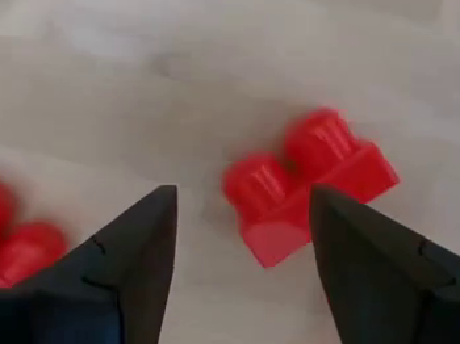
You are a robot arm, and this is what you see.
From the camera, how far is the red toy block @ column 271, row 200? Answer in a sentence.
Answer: I'd say 171 millimeters.
